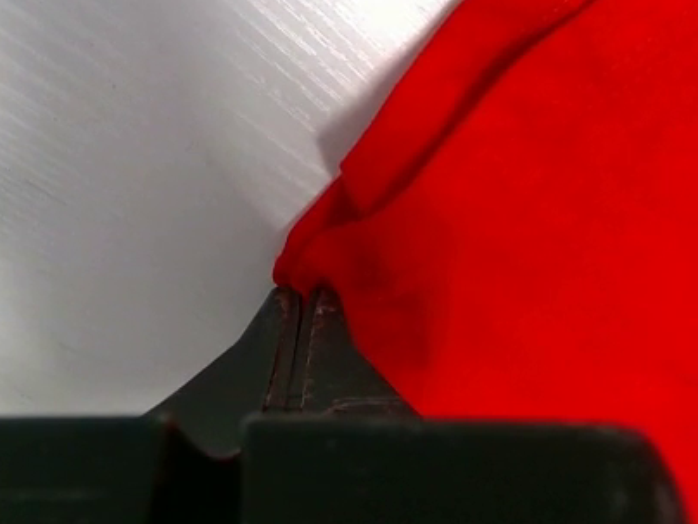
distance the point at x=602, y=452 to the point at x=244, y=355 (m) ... 0.074
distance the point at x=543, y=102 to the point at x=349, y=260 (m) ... 0.050
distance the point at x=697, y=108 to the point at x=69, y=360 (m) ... 0.143
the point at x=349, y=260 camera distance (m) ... 0.143
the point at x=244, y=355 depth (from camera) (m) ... 0.103
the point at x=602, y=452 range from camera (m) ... 0.035
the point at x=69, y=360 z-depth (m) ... 0.154
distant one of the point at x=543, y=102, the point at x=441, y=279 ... point at x=441, y=279
